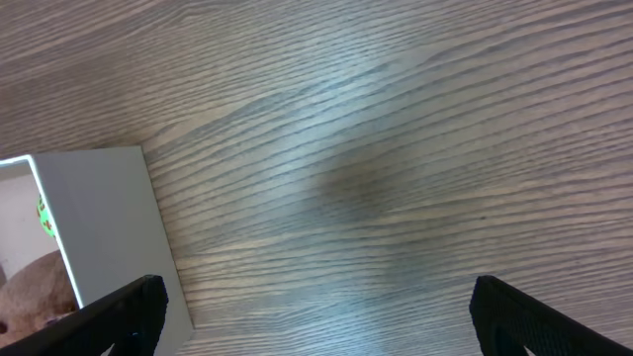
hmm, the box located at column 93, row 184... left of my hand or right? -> Left.
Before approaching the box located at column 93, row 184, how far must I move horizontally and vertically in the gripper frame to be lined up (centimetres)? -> Left: 15.7 cm and down: 2.8 cm.
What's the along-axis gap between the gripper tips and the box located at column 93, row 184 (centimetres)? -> ~13.1 cm.
